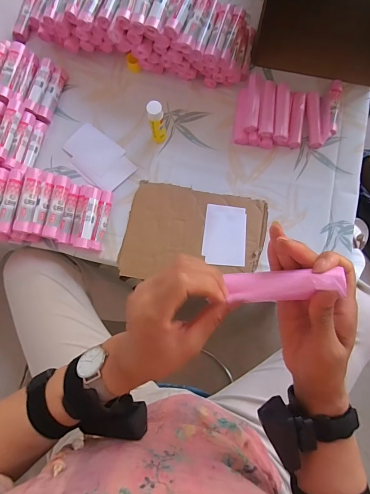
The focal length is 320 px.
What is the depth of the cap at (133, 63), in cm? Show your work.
Opposite edges: (128, 53), (136, 73)
True span ≈ 4.6 cm
Span in the image = sqrt((136 - 128)^2 + (73 - 53)^2) = 22 px
Distance = focal length * true span / span in the image = 320 * 4.6 / 22 = 66.9 cm
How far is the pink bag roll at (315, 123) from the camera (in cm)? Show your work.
Opposite edges: (312, 91), (315, 148)
True span ≈ 12.4 cm
Span in the image = sqrt((315 - 312)^2 + (148 - 91)^2) = 57 px
Distance = focal length * true span / span in the image = 320 * 12.4 / 57 = 69.6 cm
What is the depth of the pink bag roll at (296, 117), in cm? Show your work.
Opposite edges: (300, 92), (293, 148)
True span ≈ 12.3 cm
Span in the image = sqrt((300 - 293)^2 + (148 - 92)^2) = 56 px
Distance = focal length * true span / span in the image = 320 * 12.3 / 56 = 70.3 cm
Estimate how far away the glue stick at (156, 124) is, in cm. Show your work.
Opposite edges: (152, 100), (161, 143)
True span ≈ 8.8 cm
Span in the image = sqrt((161 - 152)^2 + (143 - 100)^2) = 44 px
Distance = focal length * true span / span in the image = 320 * 8.8 / 44 = 64.0 cm
